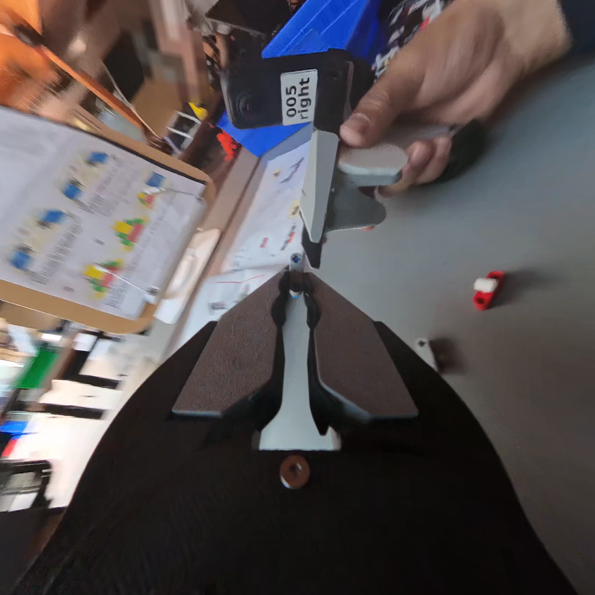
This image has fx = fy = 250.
In the real scene, the point at (47, 202) and the point at (549, 314) are separated by 618 mm, point to point.
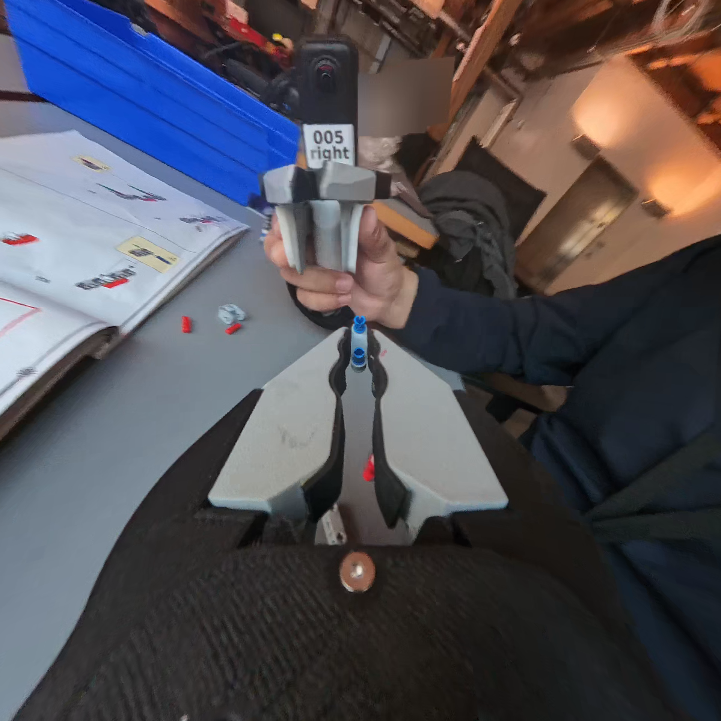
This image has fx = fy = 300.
In the real scene, the point at (419, 334) and the point at (50, 228) are separated by 315 mm, point to point.
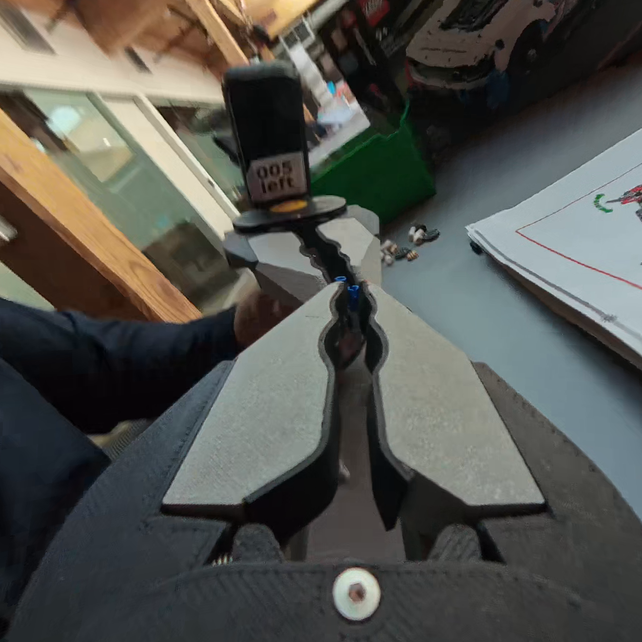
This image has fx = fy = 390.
In the real scene, the point at (212, 468) and the point at (117, 287) are separated by 995 mm, point to point.
